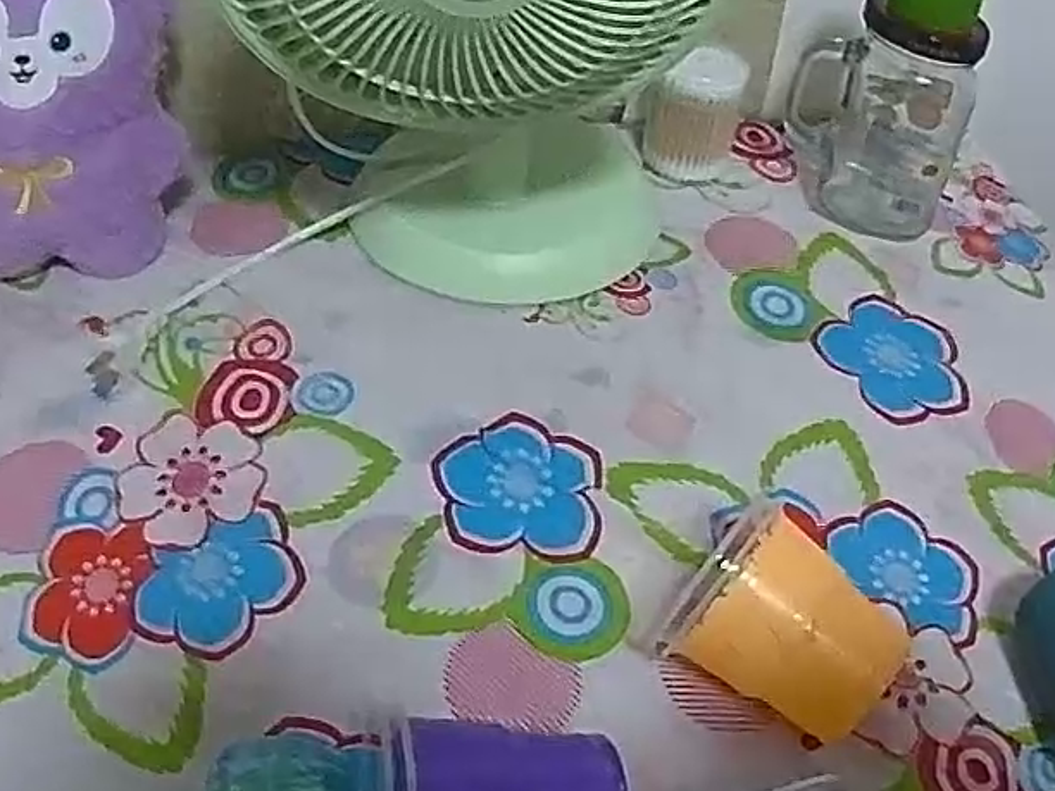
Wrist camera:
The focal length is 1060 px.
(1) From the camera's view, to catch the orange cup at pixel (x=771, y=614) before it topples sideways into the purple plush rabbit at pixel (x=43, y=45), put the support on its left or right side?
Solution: Left.
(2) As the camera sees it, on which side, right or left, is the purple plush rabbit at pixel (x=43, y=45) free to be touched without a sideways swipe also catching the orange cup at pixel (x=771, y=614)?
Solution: Left.
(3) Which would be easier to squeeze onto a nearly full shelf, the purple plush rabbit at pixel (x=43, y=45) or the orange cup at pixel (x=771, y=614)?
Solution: The orange cup.
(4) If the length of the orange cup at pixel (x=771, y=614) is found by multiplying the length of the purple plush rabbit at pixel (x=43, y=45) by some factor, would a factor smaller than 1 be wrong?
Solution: No.
